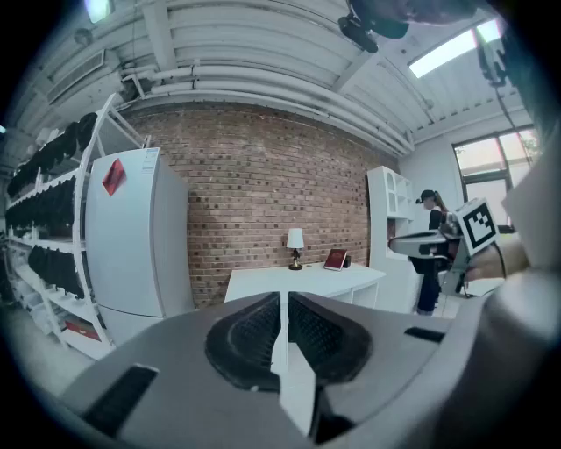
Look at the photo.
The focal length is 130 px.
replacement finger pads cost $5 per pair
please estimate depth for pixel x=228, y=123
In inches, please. Around 43.6 inches
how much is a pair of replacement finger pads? $5 per pair
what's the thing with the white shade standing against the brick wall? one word Lamp
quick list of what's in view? fridge, shelves, lamp, white table, red-fronted item, person, gripper
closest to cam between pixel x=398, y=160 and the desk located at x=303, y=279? The desk located at x=303, y=279
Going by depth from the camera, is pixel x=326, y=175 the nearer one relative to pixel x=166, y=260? Nope
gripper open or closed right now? The gripper looks closed or nearly closed, with its two black fingers almost together.
